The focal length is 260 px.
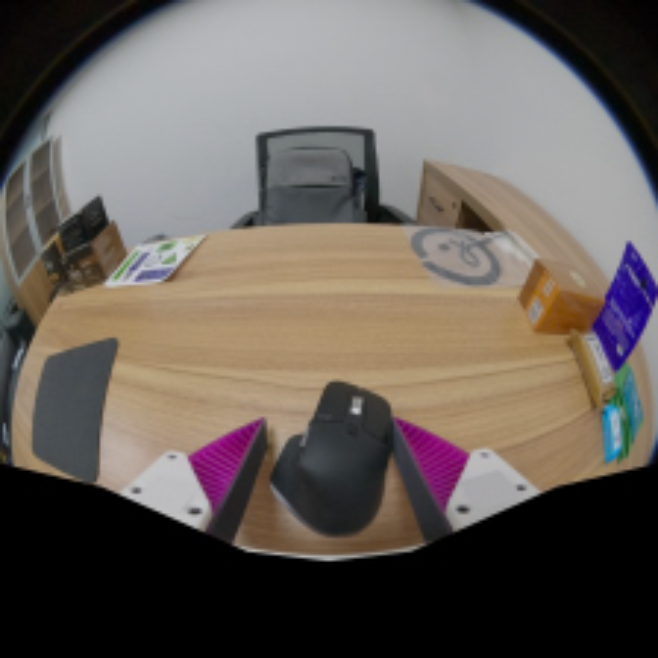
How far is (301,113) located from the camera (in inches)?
40.04

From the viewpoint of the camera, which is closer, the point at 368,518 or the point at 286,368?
the point at 368,518

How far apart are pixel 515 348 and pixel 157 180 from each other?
6.474 ft

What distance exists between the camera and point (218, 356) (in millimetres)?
247

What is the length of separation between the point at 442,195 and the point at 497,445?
0.936 meters

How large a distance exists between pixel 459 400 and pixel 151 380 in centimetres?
31.4

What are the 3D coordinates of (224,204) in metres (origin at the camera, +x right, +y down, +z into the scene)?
(-0.674, -0.797, 1.421)

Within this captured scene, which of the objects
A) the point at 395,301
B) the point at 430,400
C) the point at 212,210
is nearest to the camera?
the point at 430,400

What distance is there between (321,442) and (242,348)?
0.149m

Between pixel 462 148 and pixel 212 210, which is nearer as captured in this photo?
pixel 462 148

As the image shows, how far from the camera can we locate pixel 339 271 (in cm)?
33.6

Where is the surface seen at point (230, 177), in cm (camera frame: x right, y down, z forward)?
(-60.4, -91.8, 129.0)

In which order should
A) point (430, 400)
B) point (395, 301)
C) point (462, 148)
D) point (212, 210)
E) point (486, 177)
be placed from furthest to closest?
point (212, 210) > point (462, 148) > point (486, 177) > point (395, 301) > point (430, 400)

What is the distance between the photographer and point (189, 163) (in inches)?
46.08

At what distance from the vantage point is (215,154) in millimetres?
1162

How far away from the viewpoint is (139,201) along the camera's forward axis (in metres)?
1.289

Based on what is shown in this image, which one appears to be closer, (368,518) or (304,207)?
(368,518)

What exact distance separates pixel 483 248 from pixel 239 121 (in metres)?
1.442

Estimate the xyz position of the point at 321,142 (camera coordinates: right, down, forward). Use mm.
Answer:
(-27, -650, 729)

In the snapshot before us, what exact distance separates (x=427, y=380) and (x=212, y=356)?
0.703 ft

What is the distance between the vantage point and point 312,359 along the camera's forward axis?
24.4cm

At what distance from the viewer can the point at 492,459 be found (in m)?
0.087

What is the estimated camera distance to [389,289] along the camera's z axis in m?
0.312
